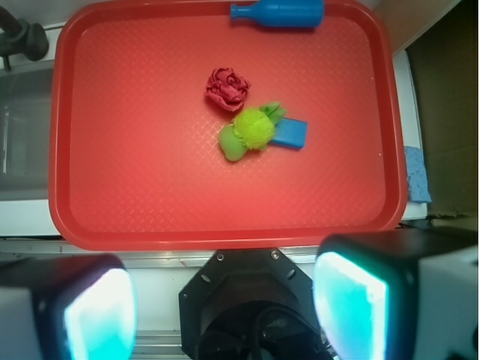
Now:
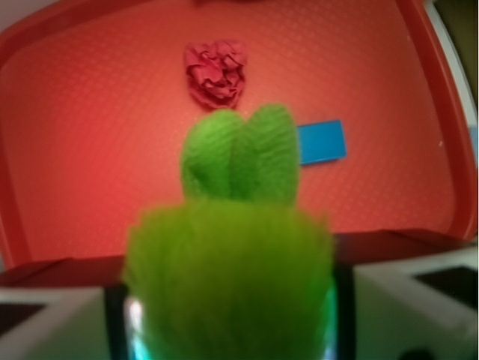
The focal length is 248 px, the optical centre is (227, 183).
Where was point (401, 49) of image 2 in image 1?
[364, 83]
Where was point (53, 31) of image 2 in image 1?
[129, 19]
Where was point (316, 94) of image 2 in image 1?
[297, 102]
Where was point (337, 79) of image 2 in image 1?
[313, 95]
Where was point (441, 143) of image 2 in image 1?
[380, 153]
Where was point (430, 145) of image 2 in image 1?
[372, 153]
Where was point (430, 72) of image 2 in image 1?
[382, 103]
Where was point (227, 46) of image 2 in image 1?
[244, 57]
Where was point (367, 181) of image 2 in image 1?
[320, 167]
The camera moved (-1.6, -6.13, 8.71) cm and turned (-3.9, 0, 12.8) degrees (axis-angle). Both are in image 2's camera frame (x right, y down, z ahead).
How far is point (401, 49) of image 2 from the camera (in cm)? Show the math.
Same point in image 1: (364, 83)
Lens distortion: too large to triangulate
Estimated depth ≈ 20.3 cm
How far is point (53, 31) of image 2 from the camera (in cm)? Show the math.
Same point in image 1: (129, 19)
Lens distortion: too large to triangulate
Estimated depth ≈ 20.5 cm
